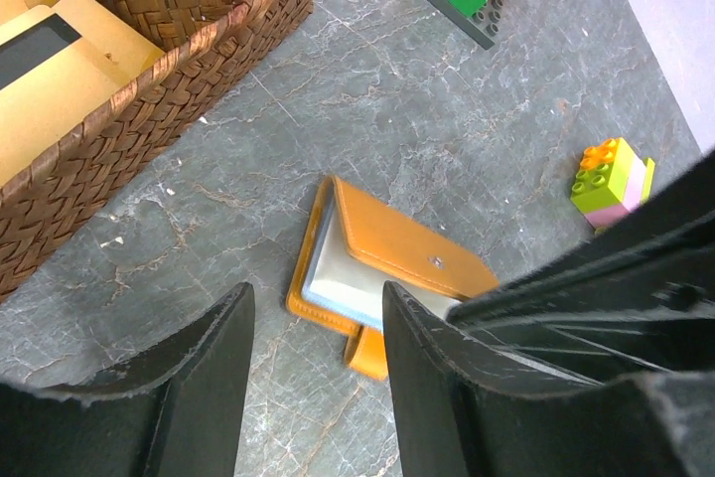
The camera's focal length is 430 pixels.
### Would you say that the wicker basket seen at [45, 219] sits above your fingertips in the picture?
Yes.

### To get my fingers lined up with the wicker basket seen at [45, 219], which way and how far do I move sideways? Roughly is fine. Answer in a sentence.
Seen from the wrist camera, the wicker basket seen at [45, 219] is offset from the fingertips by 0.08 meters left.

